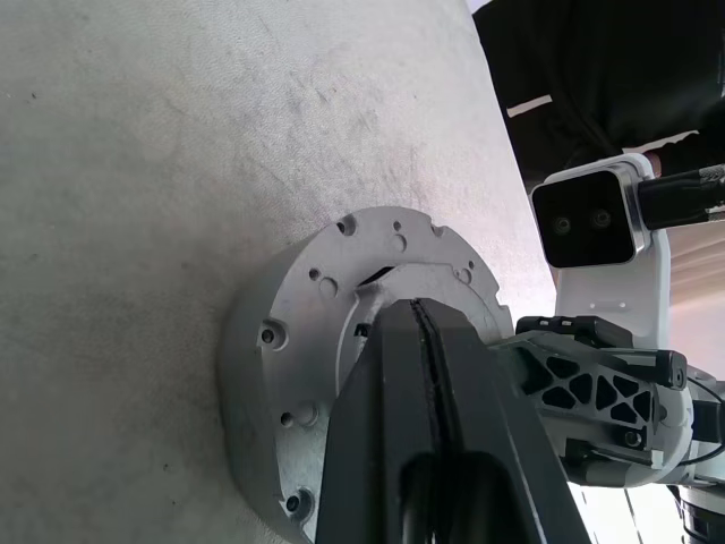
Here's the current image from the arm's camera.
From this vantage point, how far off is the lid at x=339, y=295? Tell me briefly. About 11.4 cm from the camera.
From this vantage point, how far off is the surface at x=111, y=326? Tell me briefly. About 9.7 cm from the camera.
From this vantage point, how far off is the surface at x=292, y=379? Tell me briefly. About 10.2 cm from the camera.
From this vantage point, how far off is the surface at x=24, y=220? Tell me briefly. About 8.6 cm from the camera.
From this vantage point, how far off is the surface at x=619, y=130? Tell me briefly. About 73.2 cm from the camera.
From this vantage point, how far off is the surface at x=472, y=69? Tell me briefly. About 48.3 cm from the camera.
